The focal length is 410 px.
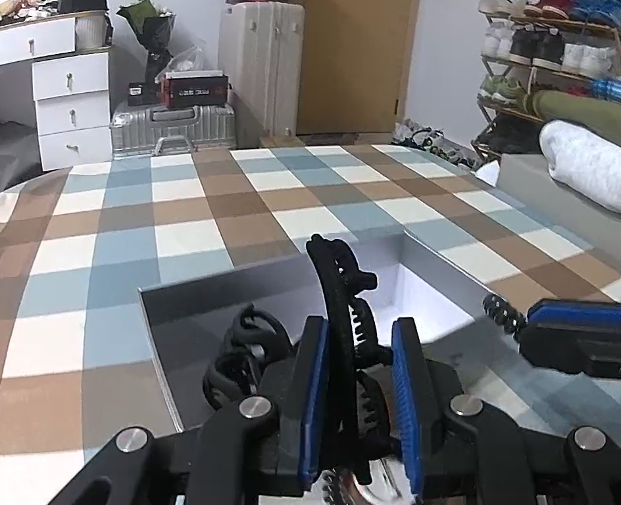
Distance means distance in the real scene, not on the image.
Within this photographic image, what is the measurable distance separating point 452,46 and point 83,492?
240.7 cm

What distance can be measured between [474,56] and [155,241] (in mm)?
2060

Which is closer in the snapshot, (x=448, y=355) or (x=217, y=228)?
(x=448, y=355)

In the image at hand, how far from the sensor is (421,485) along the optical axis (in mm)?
66

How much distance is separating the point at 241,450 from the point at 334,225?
1.199ft

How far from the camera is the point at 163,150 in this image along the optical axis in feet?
4.542

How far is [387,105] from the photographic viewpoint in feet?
7.988

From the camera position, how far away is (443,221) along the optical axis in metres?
0.453

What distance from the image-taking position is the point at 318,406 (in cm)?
8.7

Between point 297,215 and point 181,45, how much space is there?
178.2 cm

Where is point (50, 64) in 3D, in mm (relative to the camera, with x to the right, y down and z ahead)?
(-1065, -714, 1241)

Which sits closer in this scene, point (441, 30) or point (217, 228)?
point (217, 228)

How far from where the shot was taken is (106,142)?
4.963 feet

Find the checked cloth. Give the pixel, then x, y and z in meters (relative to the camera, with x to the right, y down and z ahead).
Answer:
(109, 241), at (-0.199, -0.008, 0.364)

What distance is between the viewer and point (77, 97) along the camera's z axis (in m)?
1.368

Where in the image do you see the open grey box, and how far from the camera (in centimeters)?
(429, 270), 26.3 centimeters

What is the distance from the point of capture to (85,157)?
4.934 feet

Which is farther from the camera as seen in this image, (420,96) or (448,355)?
(420,96)

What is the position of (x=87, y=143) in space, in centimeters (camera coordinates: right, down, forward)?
(-95.2, -43.6, 148.2)
